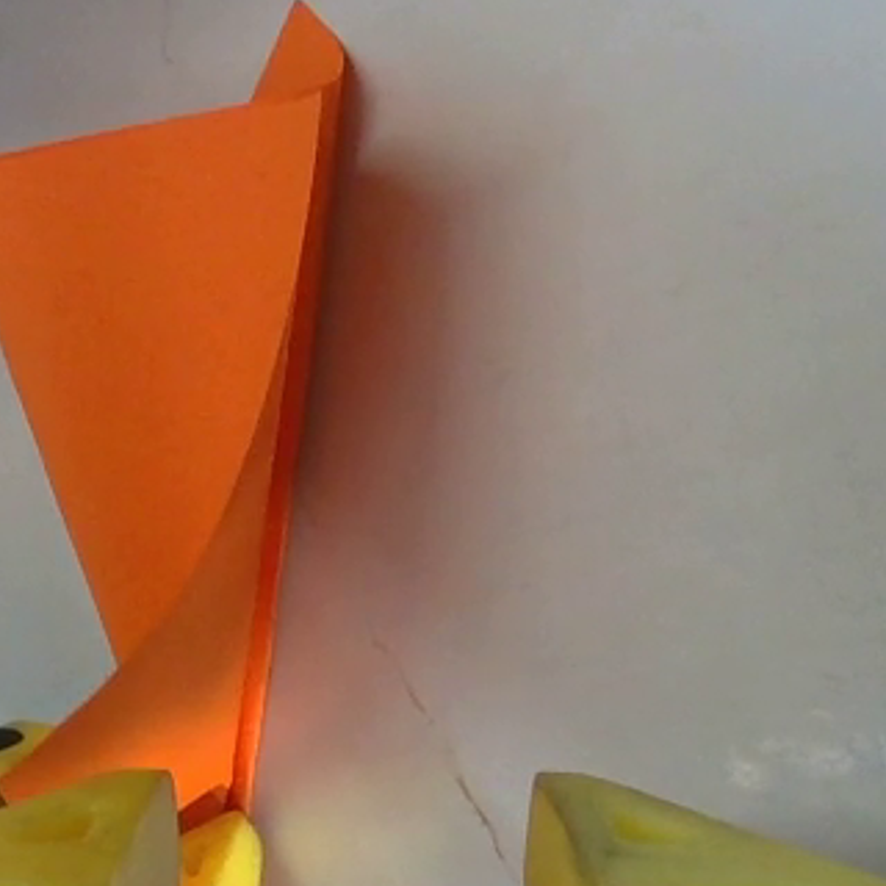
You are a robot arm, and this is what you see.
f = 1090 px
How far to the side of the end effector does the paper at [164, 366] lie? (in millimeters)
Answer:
Left by 30 millimeters
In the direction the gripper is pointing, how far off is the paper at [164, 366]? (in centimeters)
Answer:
9.2 centimeters
